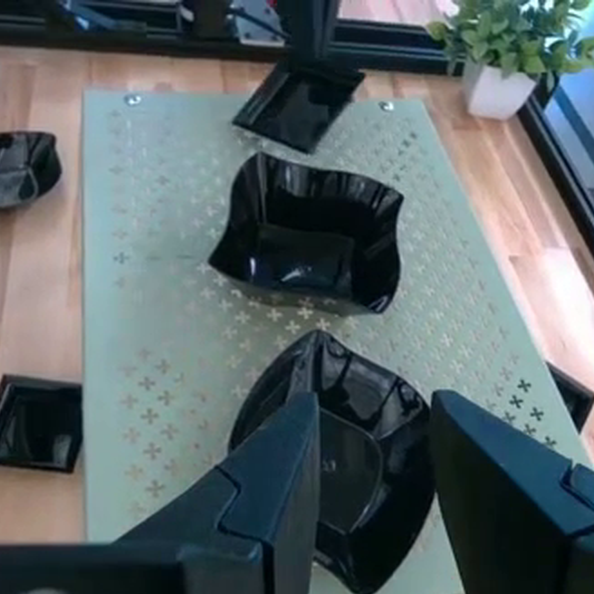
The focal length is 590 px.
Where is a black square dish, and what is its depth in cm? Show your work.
Pixel: (31, 431)
Edge pixels: (23, 468), (33, 380)
Size in pixels = sqrt((33 - 23)^2 + (468 - 380)^2) = 89 px
Physical size: about 5.9 cm
Distance = focal length * physical size / size in pixels = 590 * 5.9 / 89 = 39.1 cm
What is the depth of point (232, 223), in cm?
28.5
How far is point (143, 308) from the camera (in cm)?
28.4
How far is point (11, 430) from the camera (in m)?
0.38
